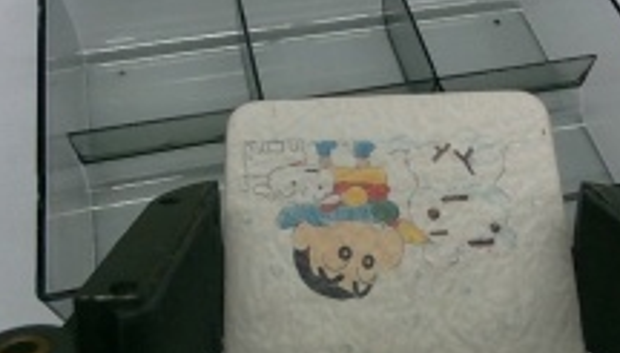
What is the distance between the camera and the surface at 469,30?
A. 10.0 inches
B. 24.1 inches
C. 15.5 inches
A. 10.0 inches

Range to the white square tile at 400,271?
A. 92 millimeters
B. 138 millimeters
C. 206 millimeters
A. 92 millimeters

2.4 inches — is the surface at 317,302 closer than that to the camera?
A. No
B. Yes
A. No

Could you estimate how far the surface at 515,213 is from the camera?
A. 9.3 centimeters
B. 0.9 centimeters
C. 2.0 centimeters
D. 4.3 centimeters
A. 9.3 centimeters

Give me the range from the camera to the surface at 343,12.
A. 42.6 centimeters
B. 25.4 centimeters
B. 25.4 centimeters

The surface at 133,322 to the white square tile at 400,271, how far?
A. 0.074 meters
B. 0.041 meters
B. 0.041 meters

